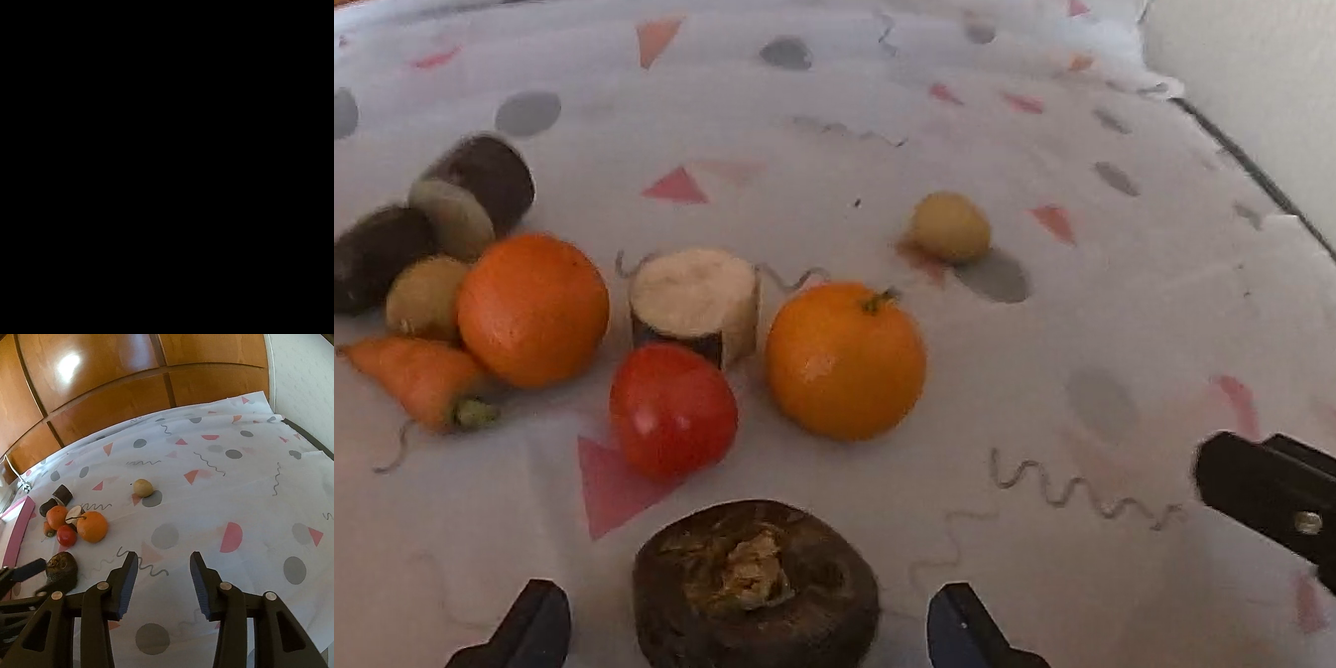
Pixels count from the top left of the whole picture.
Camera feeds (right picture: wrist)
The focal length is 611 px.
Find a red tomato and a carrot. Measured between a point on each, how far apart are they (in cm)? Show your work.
Red tomato: at (673, 411), depth ≈ 12.9 cm
Carrot: at (420, 379), depth ≈ 13.0 cm
Gap in the image plane ≈ 6.2 cm
Depth gap = 13.0 - 12.9 = 0.1 cm
Straight-line distance = √(gap in the image plane² + depth gap²) = √(6.2² + 0.1²) = 6.2 cm
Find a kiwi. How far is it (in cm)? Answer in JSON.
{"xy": [427, 297], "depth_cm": 14.2}
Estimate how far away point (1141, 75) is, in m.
0.372
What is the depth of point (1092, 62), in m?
0.337
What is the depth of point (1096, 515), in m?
0.148
